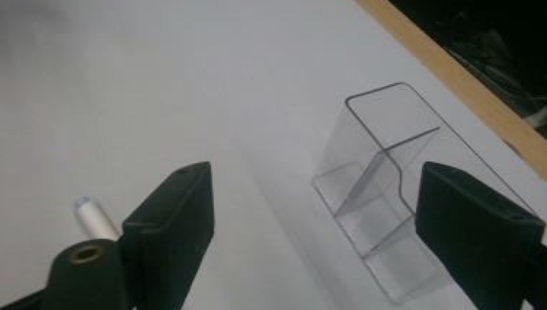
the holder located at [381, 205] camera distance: 21.3 centimetres.
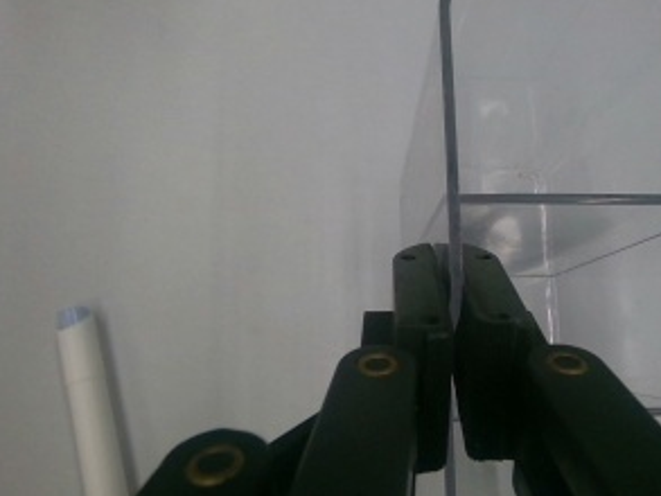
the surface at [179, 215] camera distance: 22.1 centimetres.
